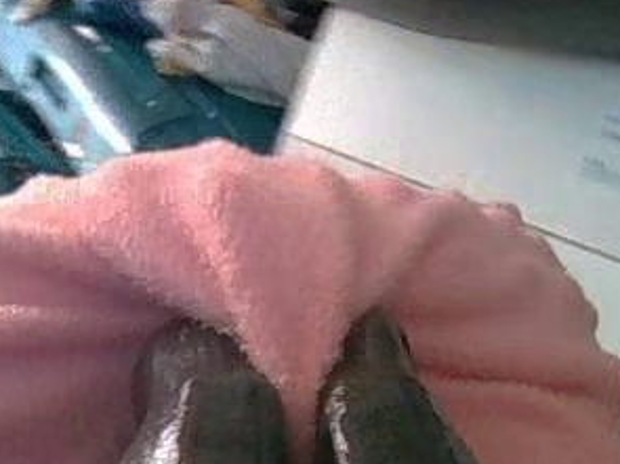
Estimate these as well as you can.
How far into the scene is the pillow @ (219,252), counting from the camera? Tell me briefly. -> In camera coordinates, the pillow @ (219,252) has a depth of 9.1cm.
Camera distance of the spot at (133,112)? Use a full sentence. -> The range from the camera to the spot at (133,112) is 72.0cm.
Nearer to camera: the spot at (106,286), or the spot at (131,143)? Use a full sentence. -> From the camera's viewpoint, the closer of the spot at (106,286) and the spot at (131,143) is the spot at (106,286).
